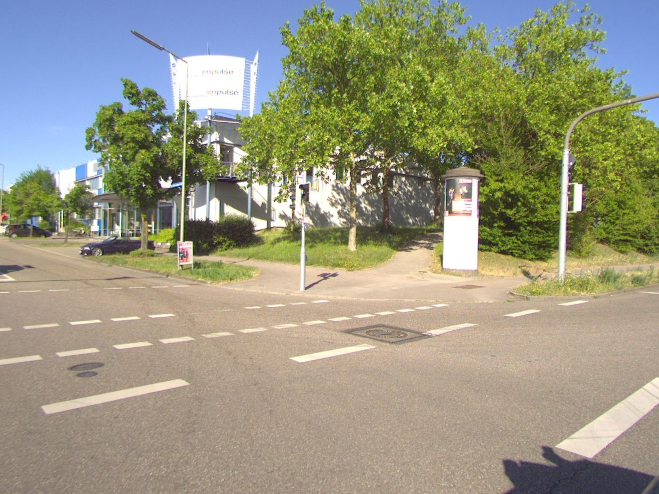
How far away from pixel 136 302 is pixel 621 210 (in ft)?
120

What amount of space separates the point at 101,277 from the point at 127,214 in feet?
113

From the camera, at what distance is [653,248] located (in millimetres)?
37791

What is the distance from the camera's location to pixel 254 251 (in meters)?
27.9

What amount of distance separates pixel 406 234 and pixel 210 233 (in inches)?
546

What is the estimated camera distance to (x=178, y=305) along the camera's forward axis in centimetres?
1024

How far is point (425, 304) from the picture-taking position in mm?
11601

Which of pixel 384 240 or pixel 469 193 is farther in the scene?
pixel 384 240

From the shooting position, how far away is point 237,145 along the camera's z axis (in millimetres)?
39498

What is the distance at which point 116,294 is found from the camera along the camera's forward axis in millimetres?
11720

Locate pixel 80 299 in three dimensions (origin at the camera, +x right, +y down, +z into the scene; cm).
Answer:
(-576, 118, 1051)

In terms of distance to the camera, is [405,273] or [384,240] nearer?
[405,273]

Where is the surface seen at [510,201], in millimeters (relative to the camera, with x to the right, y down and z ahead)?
(8920, -2181, 23777)

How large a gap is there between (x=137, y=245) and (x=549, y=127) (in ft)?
82.1

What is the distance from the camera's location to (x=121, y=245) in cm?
2765

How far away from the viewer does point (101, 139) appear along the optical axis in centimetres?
2490

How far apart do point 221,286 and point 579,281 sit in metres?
10.9

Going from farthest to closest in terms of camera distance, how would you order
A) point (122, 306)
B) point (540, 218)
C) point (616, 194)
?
point (616, 194)
point (540, 218)
point (122, 306)

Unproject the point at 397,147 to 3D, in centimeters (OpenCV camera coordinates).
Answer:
(344, -490, 2422)

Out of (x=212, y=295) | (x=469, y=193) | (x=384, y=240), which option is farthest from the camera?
(x=384, y=240)

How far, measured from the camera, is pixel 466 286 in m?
15.4

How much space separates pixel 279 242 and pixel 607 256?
20.7m

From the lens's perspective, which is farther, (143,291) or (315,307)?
(143,291)
